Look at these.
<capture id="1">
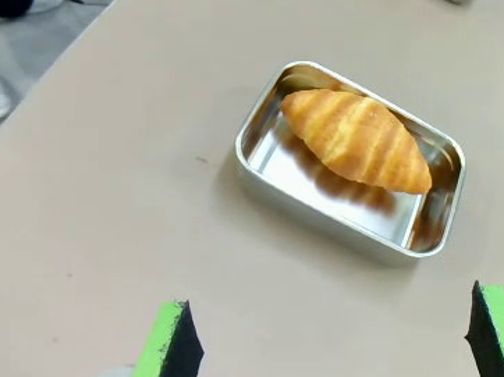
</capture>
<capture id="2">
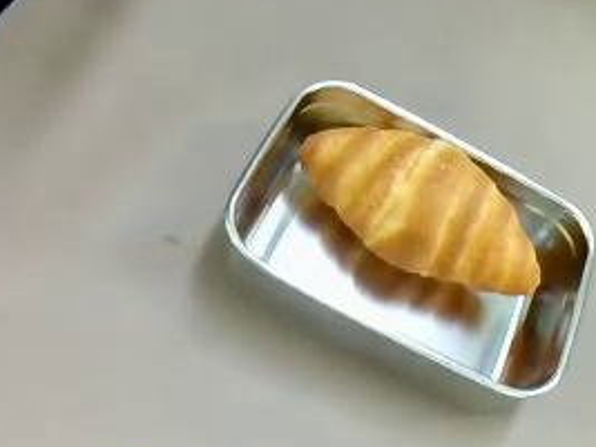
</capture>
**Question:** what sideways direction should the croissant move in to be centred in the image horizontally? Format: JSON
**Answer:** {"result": "left"}

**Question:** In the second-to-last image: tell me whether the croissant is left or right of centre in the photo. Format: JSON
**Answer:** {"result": "right"}

